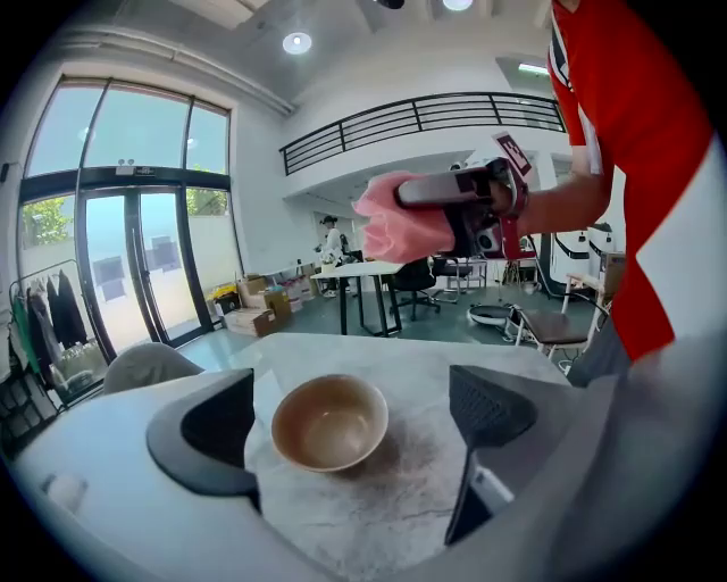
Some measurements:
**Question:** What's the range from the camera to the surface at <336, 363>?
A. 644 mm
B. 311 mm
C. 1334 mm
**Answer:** B

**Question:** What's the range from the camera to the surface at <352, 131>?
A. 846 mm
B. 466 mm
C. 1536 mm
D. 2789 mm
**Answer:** D

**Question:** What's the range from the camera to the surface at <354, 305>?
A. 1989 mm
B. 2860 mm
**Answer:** B

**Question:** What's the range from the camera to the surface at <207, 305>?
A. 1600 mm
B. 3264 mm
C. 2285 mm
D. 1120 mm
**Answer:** C

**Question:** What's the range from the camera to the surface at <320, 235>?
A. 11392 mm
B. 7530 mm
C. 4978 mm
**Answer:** C

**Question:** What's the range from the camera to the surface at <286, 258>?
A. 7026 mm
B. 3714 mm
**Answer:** B

